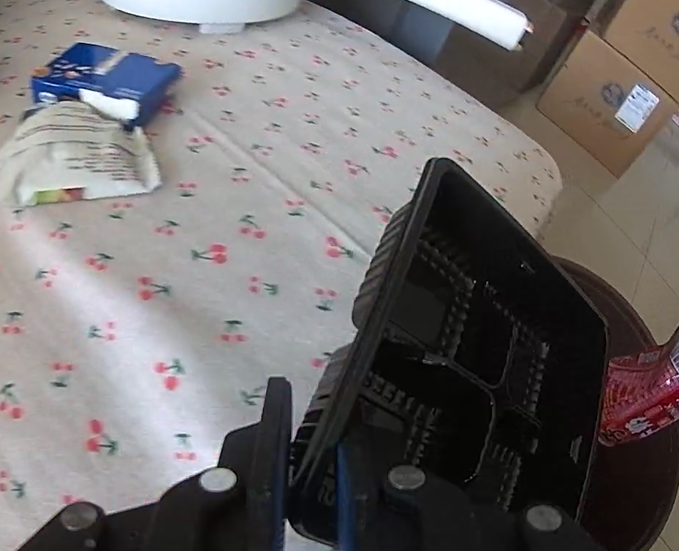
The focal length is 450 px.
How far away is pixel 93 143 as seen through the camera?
0.708ft

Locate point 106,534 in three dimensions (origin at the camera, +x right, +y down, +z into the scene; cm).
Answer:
(-4.0, 4.6, 6.1)

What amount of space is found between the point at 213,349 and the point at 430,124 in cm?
25.9

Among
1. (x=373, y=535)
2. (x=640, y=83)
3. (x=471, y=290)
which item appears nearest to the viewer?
(x=373, y=535)

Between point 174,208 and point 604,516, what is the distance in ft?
1.385

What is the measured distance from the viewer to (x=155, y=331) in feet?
0.600

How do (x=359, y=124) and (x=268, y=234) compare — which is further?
(x=359, y=124)

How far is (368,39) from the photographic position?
421 mm

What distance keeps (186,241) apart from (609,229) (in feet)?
3.341

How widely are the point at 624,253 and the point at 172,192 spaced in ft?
3.343

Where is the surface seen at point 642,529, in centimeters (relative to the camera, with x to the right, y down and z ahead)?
(23.9, 19.3, 24.6)

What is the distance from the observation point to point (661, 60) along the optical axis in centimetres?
83.9

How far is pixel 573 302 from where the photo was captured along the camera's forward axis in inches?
6.26

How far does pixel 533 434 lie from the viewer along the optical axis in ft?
0.488

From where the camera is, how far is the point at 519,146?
375 mm

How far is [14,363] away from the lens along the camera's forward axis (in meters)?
0.163

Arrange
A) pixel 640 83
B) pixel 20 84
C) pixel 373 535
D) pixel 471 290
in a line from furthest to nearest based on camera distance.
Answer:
pixel 640 83
pixel 20 84
pixel 471 290
pixel 373 535

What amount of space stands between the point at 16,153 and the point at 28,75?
0.120 metres

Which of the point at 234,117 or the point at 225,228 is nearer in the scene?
the point at 225,228

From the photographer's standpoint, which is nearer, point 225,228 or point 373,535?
point 373,535

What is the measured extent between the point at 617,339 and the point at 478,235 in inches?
12.14

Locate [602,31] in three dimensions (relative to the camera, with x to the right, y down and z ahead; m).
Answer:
(0.704, -0.639, 0.908)

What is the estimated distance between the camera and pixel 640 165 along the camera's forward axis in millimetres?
1244
